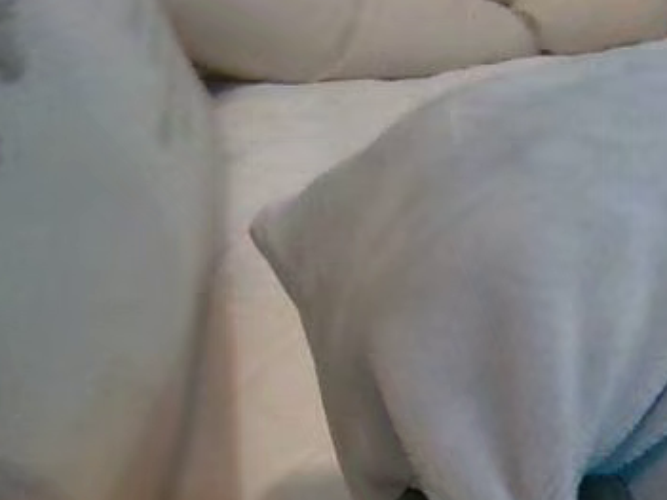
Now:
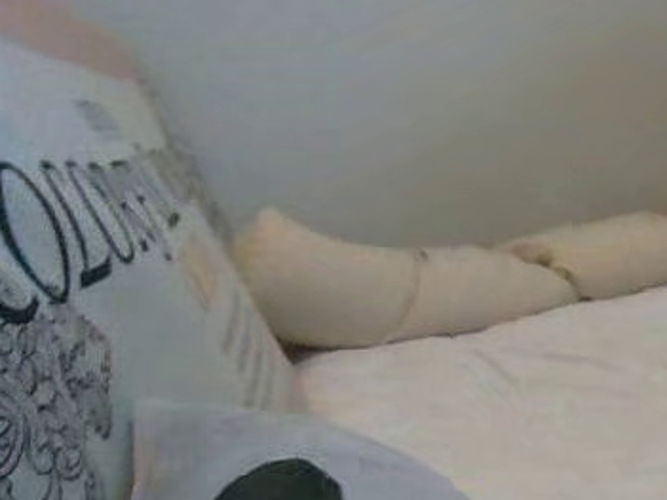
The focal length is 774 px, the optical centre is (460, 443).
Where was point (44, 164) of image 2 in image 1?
out of view
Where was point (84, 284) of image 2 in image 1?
out of view
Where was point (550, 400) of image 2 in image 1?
hidden
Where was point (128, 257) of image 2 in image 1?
out of view
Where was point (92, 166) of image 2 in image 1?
out of view
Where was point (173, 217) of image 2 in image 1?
out of view
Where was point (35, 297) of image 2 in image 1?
out of view
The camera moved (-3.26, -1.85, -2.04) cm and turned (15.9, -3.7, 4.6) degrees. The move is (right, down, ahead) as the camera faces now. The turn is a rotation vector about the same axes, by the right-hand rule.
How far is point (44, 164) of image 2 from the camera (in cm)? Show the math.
In image 1: out of view, so can't triangulate
Depth by eye ≈ 30.6 cm
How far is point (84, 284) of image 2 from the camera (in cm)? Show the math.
In image 1: out of view, so can't triangulate
Depth by eye ≈ 29.4 cm
